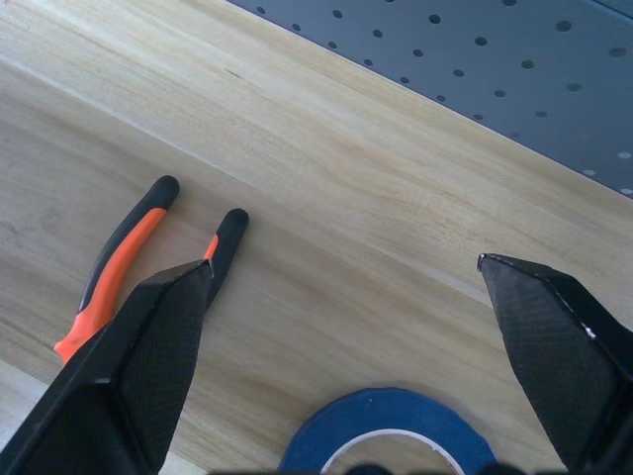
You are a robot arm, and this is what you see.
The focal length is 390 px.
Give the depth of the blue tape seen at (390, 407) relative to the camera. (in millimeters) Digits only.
181
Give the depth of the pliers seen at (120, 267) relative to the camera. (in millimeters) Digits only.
177
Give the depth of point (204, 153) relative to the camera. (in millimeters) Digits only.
213
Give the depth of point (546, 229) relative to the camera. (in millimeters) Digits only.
228
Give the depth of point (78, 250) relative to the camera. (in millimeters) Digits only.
191
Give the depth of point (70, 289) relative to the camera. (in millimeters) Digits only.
185
